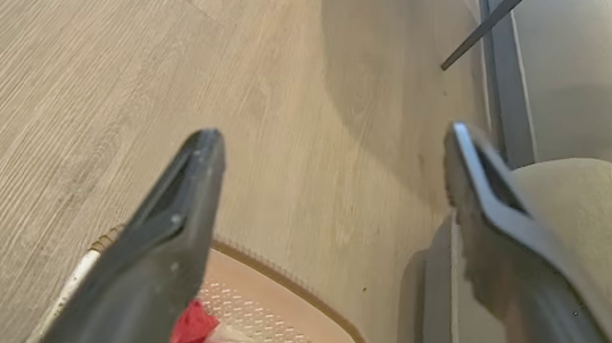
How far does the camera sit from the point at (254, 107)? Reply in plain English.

Close to 79.7 cm.

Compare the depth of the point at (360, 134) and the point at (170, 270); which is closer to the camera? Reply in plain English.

The point at (170, 270).

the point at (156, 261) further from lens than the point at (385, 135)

nope

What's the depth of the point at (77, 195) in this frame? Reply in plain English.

Around 58.8 cm.

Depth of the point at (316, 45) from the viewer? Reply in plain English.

The point at (316, 45) sits about 95.5 cm away.

